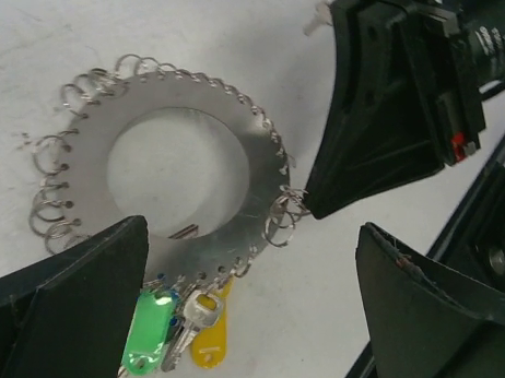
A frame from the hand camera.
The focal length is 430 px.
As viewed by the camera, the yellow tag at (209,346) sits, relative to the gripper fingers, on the left.
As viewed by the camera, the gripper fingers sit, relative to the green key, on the right.
